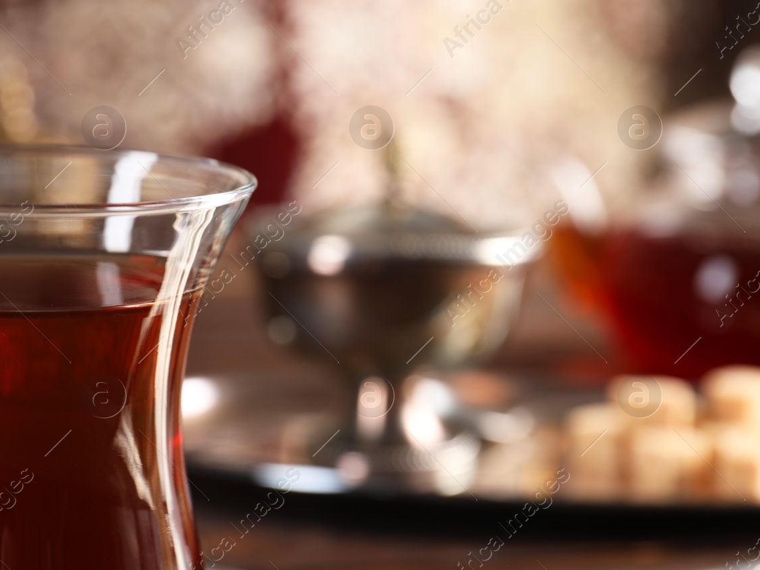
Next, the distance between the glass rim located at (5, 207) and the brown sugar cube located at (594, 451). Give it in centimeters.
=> 16.9cm
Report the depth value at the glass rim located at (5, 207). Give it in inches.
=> 7.2in
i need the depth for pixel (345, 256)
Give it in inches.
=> 13.4in
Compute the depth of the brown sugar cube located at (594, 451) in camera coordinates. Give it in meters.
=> 0.315m
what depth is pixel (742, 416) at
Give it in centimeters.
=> 33.1cm
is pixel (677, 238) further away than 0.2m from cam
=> yes
